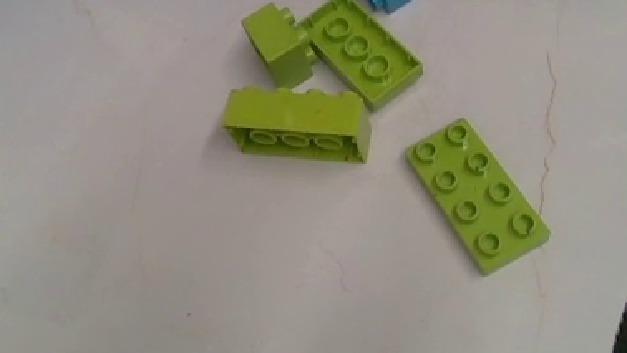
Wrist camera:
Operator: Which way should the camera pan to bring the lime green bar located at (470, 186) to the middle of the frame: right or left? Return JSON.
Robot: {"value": "right"}
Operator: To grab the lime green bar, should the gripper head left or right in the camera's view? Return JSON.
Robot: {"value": "right"}
